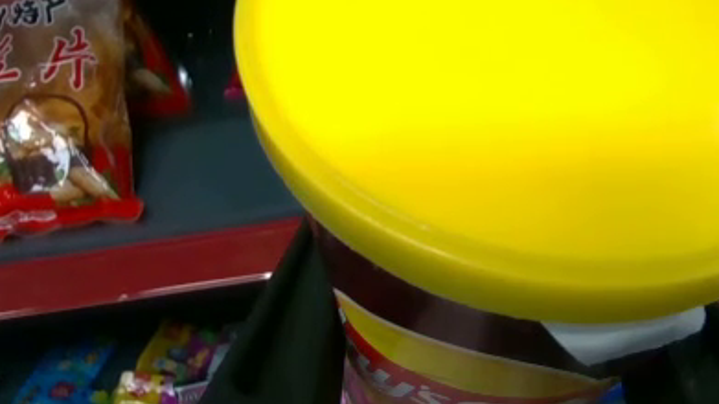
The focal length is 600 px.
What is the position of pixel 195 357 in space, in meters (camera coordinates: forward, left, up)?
(0.868, 0.228, -0.224)

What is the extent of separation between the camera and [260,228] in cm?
41.7

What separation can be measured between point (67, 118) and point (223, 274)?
0.168 metres

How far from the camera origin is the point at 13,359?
0.961 m

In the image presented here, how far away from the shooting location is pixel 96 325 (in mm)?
966

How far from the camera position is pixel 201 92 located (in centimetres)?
59.2

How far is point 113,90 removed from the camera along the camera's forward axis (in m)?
0.501

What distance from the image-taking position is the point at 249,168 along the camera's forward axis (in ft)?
1.561

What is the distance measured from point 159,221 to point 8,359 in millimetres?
685

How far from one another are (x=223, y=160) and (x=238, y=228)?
9.2cm

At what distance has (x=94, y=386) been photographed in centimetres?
87.6

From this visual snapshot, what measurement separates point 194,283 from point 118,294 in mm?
58

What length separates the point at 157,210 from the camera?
0.457 metres

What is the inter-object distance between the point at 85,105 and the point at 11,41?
8.3cm

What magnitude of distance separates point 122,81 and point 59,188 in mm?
111

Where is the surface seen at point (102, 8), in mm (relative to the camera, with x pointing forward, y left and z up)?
(516, 203, 155)

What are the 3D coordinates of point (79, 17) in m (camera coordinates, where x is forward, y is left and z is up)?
(0.502, 0.214, 0.143)

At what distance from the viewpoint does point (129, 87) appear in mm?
572
